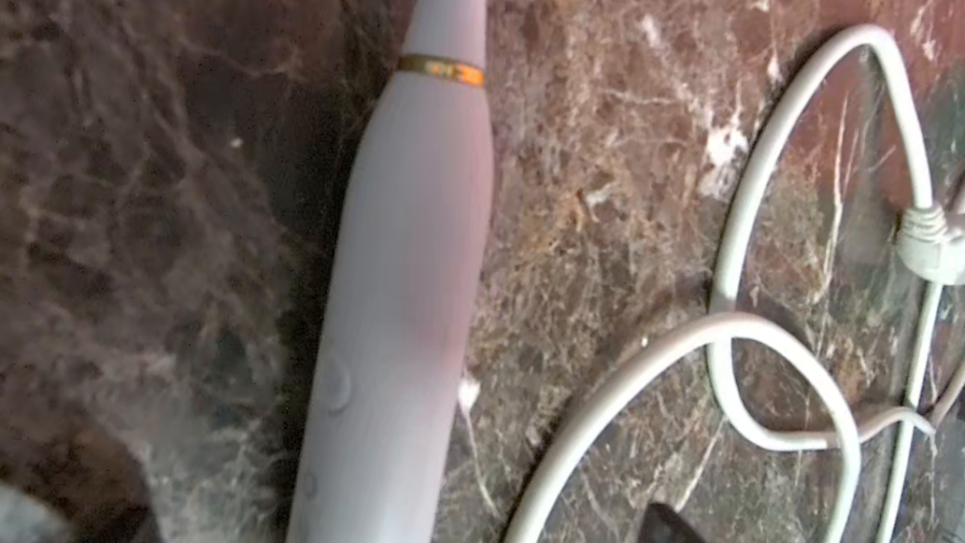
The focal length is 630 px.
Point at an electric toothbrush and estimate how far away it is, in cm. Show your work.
Pixel: (418, 187)
Endpoints: (347, 187), (489, 210)
Size in pixels = sqrt((489 - 347)^2 + (210 - 187)^2) = 144 px
Physical size ≈ 2.2 cm
Depth = focal length * physical size / size in pixels = 630 * 2.2 / 144 = 9.6 cm
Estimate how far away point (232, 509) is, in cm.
10.5
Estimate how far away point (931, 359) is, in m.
0.422
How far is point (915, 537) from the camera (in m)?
0.499
